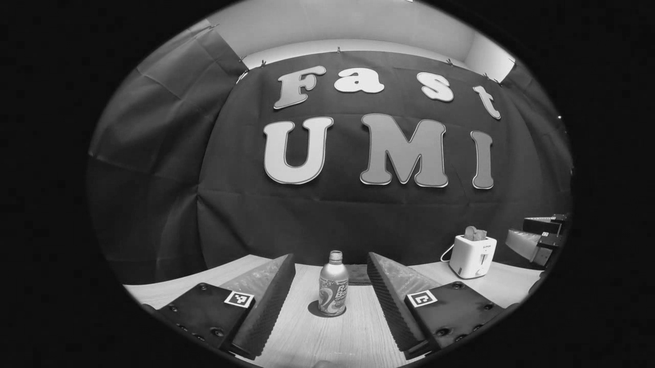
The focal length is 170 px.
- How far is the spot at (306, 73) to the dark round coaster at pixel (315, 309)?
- 114.6 centimeters.
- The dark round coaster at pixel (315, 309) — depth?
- 29.5 centimeters.
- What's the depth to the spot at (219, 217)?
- 68.7 centimeters.
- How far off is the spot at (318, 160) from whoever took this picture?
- 63.4 centimeters.
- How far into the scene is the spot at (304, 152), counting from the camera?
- 65.6 centimeters.
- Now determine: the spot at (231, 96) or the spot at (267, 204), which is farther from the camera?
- The spot at (231, 96).
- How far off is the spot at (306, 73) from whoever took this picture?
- 70.5 centimeters.
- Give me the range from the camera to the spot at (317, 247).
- 62.1 centimeters.
